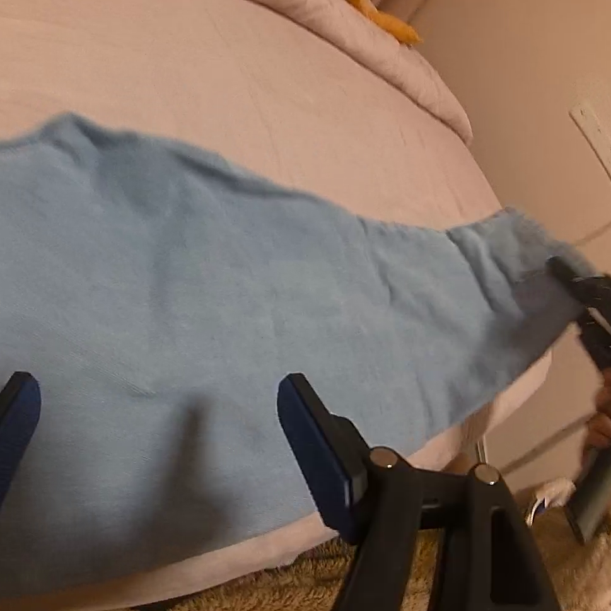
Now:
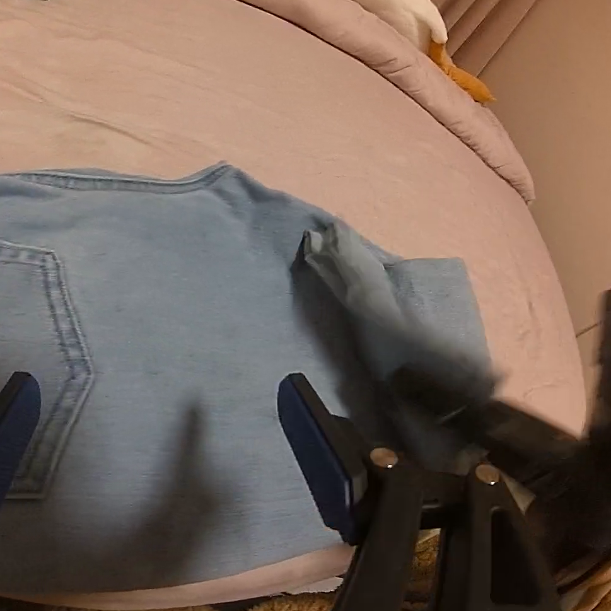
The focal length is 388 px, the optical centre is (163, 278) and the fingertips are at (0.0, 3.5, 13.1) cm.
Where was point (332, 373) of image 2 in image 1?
[210, 335]
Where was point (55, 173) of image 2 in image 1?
out of view
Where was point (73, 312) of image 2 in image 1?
out of view
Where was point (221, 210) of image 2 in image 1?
[60, 162]
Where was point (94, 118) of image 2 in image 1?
out of view
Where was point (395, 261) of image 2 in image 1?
[287, 192]
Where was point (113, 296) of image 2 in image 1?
out of view
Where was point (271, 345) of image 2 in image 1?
[123, 307]
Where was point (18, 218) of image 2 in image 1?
out of view
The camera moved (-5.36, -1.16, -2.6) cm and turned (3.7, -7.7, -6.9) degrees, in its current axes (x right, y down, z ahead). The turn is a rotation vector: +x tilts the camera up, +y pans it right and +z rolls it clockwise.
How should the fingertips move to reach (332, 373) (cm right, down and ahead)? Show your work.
Same point in image 1: (210, 335)
Lens distortion: too large to triangulate
Estimated depth ≈ 19.6 cm
Right of the camera ≈ 9.3 cm
Down from the camera ≈ 5.3 cm
From the fingertips = (right, down, depth) - fingertips = (9.3, 5.3, 19.6) - (0.0, 3.5, 13.1) = (9.3, 1.8, 6.5) cm
Would the fingertips close on that exact spot? no
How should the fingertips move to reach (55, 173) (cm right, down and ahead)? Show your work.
Same point in image 1: out of view, so can't triangulate
Estimated depth ≈ 18.0 cm
Right of the camera ≈ -5.3 cm
Down from the camera ≈ -5.1 cm
From the fingertips = (right, down, depth) - fingertips = (-5.3, -5.1, 18.0) - (0.0, 3.5, 13.1) = (-5.3, -8.6, 4.9) cm
Would the fingertips close on that exact spot? no
